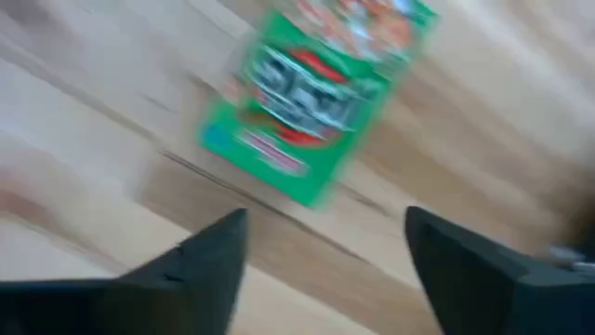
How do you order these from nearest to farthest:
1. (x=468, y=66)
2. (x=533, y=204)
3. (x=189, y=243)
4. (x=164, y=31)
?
(x=189, y=243), (x=164, y=31), (x=468, y=66), (x=533, y=204)

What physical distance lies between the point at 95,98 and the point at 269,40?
11.1 centimetres

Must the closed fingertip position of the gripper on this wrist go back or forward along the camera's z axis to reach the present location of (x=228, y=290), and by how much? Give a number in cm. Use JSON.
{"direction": "back", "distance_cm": 2.8}

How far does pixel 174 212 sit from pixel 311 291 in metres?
0.110

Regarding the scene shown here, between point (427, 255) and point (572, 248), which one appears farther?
point (572, 248)

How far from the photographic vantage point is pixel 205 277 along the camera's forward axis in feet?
0.220

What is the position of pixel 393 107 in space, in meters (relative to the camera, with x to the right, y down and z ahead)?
(0.061, -0.040, 0.200)

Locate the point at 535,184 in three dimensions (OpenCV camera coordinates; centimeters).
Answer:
(17.1, 1.2, 21.9)

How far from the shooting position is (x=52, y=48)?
174mm

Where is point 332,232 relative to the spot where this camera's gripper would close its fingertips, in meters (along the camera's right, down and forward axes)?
(0.010, 0.026, 0.100)

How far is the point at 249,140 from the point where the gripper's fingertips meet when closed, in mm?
101

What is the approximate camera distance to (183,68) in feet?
0.601

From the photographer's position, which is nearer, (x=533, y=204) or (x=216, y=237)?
(x=216, y=237)

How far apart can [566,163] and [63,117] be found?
1.122ft

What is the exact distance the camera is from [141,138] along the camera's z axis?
0.187 metres

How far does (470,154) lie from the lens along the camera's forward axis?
0.210 metres

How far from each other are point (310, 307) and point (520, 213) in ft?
0.556

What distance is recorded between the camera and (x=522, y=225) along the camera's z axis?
223mm

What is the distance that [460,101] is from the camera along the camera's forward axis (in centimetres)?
20.4

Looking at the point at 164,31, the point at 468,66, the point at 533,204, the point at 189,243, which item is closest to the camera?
the point at 189,243

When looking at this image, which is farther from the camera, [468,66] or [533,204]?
[533,204]

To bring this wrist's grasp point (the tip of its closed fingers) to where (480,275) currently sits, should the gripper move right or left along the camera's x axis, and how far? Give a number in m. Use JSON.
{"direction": "right", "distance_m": 0.029}

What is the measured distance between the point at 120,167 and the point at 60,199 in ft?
0.140

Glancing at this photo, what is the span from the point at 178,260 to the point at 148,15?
0.555 feet

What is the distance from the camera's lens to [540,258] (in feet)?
0.750

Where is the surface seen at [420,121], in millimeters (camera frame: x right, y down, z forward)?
(80, -31, 203)

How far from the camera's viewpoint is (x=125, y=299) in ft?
0.137
